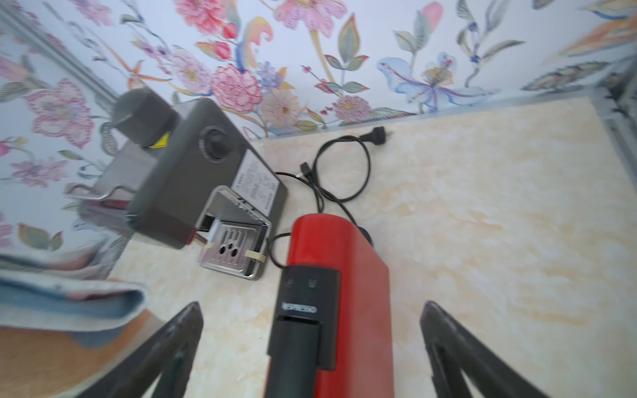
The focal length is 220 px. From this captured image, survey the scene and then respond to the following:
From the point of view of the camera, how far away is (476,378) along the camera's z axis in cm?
6.3

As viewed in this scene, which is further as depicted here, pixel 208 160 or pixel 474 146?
pixel 474 146

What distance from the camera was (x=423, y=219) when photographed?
39.0 centimetres

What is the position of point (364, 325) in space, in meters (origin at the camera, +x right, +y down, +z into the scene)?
(0.056, 0.131, 0.232)

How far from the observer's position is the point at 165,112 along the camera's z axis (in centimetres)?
33.5

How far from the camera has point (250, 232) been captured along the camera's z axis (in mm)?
482

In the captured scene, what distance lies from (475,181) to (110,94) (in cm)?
101.7

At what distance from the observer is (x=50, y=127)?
614mm

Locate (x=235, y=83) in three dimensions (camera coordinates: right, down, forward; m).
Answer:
(-0.193, -0.257, 0.571)

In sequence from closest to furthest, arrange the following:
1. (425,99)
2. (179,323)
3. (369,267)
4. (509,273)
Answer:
(179,323), (369,267), (509,273), (425,99)

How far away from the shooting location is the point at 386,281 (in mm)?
343

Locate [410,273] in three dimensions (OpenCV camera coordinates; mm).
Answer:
(159, 123, 356)

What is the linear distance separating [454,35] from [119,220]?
574mm

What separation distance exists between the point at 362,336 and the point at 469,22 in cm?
47.2

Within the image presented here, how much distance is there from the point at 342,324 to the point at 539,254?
309mm

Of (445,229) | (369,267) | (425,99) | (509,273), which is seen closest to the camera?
(369,267)

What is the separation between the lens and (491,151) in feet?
1.315

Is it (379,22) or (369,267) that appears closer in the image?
(369,267)

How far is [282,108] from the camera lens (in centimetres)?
60.6

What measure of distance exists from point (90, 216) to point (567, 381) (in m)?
0.620

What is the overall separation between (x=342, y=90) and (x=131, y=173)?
1.420 ft

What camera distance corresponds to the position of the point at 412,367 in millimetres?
300
